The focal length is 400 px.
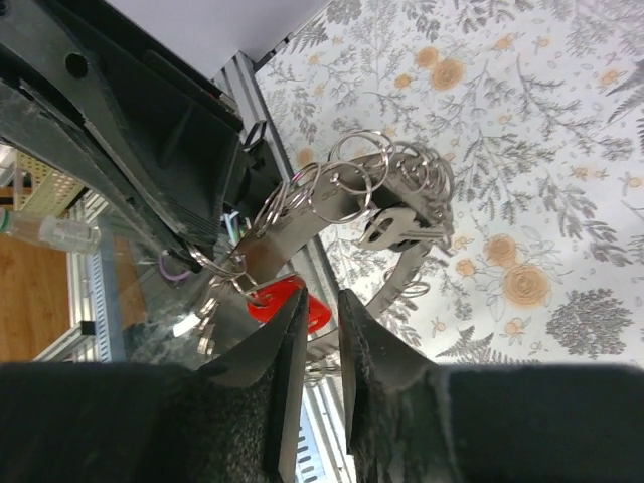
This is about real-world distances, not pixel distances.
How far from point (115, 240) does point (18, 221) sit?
6.32 inches

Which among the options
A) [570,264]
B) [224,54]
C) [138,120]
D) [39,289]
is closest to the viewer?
[138,120]

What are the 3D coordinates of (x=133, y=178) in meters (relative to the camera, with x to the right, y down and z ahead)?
(-0.065, -0.023, 0.132)

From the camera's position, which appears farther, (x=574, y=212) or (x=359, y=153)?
(x=359, y=153)

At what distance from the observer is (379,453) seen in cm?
5.9

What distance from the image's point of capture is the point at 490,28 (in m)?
0.45

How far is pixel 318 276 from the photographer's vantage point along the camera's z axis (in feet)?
1.64

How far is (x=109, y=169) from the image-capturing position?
13.7cm

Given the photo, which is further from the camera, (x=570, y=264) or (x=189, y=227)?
(x=570, y=264)

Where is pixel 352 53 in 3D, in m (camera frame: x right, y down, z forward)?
(0.038, -0.269, 0.549)

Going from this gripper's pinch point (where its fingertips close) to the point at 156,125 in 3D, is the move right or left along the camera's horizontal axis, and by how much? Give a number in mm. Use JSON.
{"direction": "left", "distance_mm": 70}

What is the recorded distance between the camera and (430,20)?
49.2cm

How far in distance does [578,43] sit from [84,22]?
0.44 m

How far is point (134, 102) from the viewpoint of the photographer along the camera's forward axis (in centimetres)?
15.9

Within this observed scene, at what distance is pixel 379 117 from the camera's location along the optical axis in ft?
1.64

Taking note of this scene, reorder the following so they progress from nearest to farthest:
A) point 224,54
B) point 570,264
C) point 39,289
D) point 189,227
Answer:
point 189,227
point 570,264
point 224,54
point 39,289

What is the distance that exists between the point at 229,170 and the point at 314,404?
366mm

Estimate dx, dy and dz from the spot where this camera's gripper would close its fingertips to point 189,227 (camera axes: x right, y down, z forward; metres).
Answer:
(-0.043, -0.024, -0.022)

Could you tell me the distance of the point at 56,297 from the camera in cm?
181.7

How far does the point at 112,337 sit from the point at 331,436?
48.6 centimetres

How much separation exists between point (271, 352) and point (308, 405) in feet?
1.36

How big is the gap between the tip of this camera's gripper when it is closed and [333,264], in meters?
0.34

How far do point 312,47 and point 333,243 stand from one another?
31.5 centimetres

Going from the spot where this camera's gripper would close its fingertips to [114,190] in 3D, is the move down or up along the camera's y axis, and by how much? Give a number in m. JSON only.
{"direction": "up", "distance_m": 0.038}

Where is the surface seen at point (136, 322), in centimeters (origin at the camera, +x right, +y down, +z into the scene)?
(-33.5, 13.5, 69.3)

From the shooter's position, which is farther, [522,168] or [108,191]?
[522,168]

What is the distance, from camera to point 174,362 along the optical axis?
615 mm
